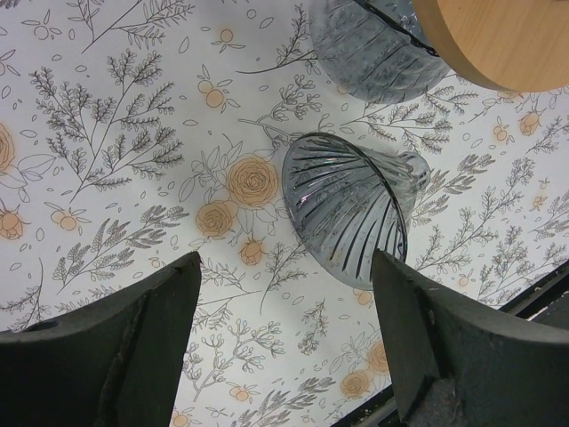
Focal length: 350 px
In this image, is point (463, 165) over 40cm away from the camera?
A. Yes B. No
B.
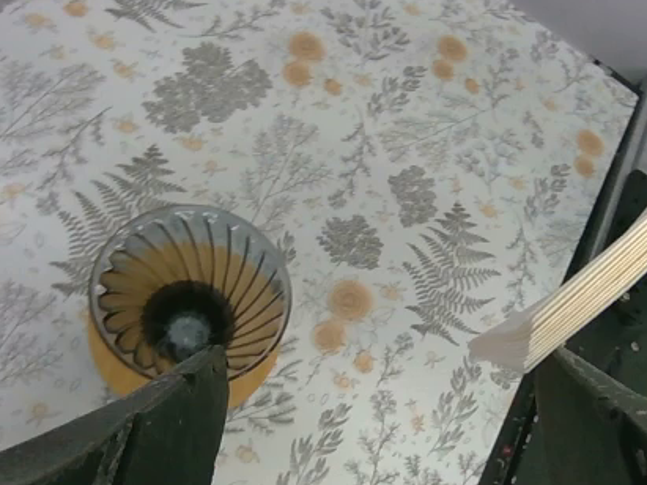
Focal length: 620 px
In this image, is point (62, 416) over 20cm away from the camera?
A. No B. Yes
B.
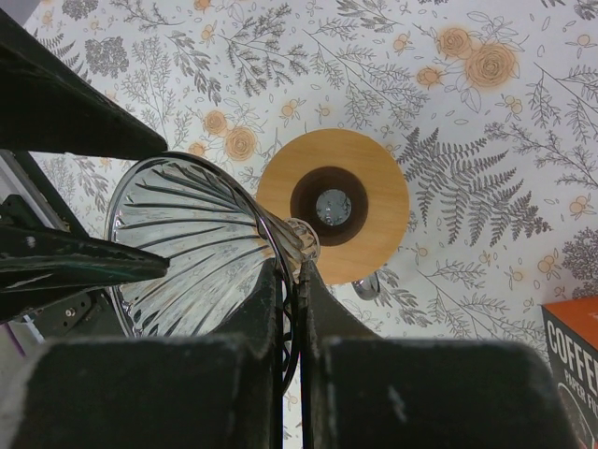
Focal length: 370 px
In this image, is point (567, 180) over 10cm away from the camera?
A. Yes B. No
A.
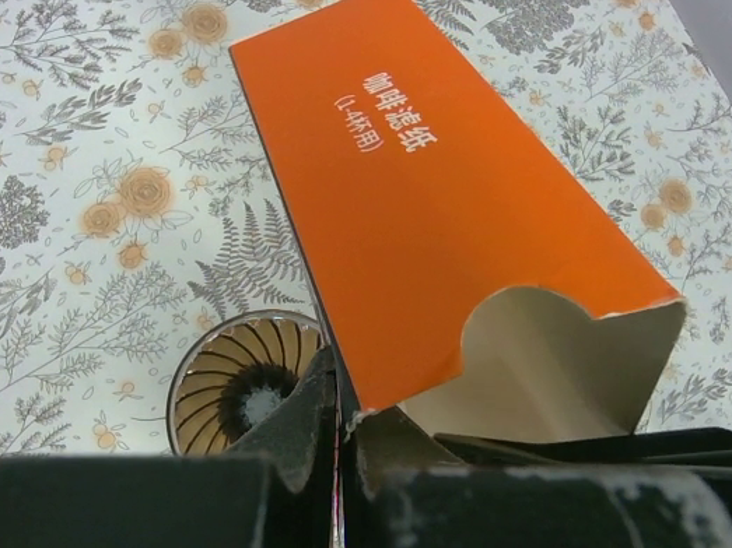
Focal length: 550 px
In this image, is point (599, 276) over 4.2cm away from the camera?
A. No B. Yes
B.
